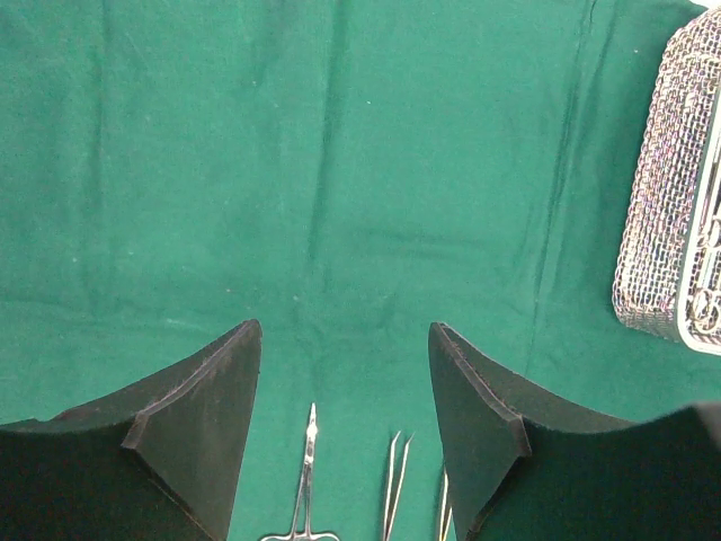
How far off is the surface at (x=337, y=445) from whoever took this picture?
As far as I can tell, the surface at (x=337, y=445) is 312 mm from the camera.
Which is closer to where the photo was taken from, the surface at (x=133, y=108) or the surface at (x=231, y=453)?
In this photo, of the surface at (x=133, y=108) and the surface at (x=231, y=453), the one closer to the camera is the surface at (x=231, y=453).
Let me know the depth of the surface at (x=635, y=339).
The distance between the camera and the surface at (x=635, y=339) comes out to 359 mm.
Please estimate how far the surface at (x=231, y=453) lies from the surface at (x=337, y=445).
A straight line from the surface at (x=231, y=453) to the surface at (x=337, y=445) would be 211 mm long.
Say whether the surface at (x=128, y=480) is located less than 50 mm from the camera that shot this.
no
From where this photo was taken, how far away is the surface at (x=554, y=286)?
The range from the camera to the surface at (x=554, y=286) is 338 mm.
